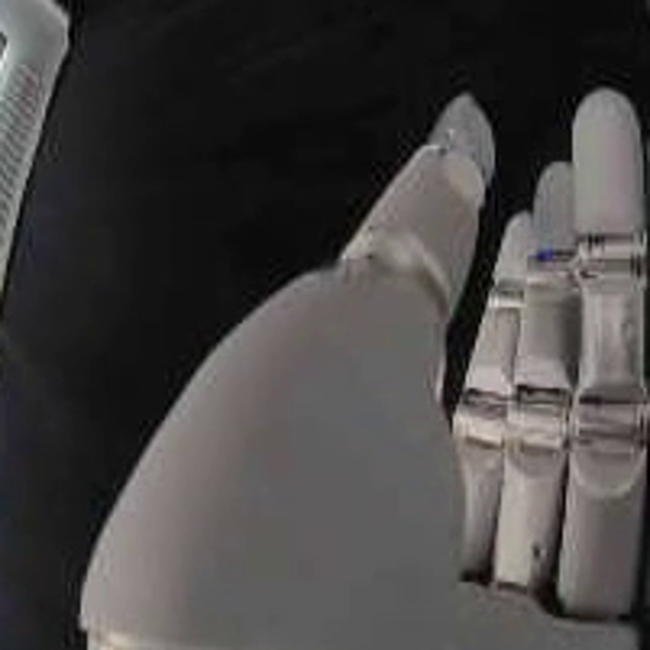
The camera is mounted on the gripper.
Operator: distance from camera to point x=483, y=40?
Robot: ~64.9 centimeters
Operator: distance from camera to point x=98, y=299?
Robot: ~92.8 centimeters
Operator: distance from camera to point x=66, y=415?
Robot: ~89.1 centimeters
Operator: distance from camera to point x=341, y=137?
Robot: ~74.0 centimeters
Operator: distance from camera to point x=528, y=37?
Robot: ~60.5 centimeters
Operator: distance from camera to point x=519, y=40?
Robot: ~61.5 centimeters
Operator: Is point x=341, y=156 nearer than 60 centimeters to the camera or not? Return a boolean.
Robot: false
